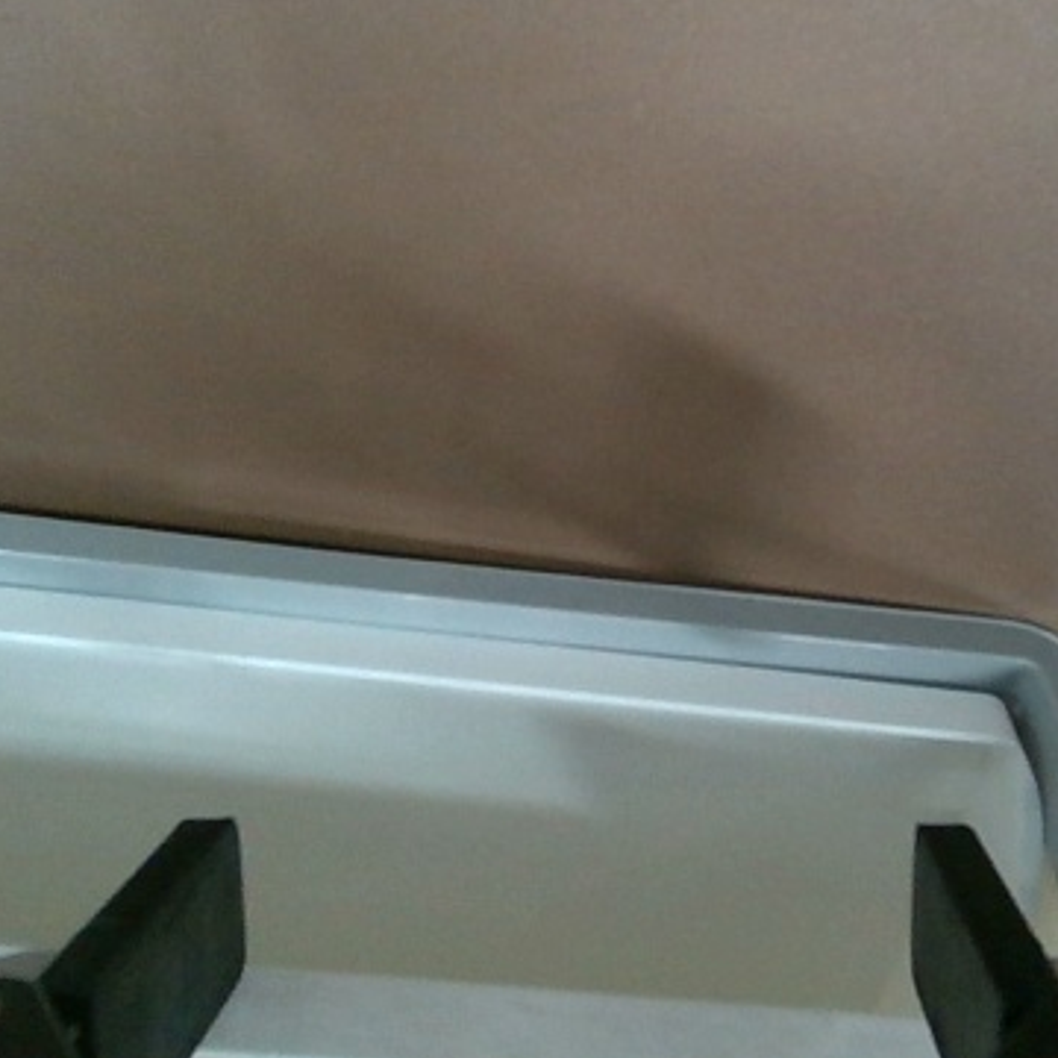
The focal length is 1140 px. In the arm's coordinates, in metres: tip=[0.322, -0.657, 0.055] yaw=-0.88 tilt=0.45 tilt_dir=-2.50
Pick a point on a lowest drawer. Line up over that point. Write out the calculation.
Lowest drawer: pixel (439, 783)
Spot straight below the gripper: (578, 887)
Error right in the image: about -0.029 m
Error up in the image: about -0.020 m (as if seen from straight overhead; perspective puts the point's pixel above the landing spot)
Image right, in the arm's axes = (cos(yaw), sin(yaw)) = (cos(-0.88), sin(-0.88)) = (0.637, -0.771)
Image up, in the arm's axes = (-sin(yaw), cos(yaw)) = (0.771, 0.637)
Move = error right * image right + error up * image up = -0.029 * (0.637, -0.771) + (-0.020) * (0.771, 0.637) = (-0.034, 0.010) m
New position = tip + move = (0.322, -0.657) + (-0.034, 0.010) = (0.288, -0.647) m
Distance to move = sqrt((-0.034)^2 + 0.010^2) = 0.035 m
Lined up before the move (within 0.02 m)? 0.035 >= 0.02, so no
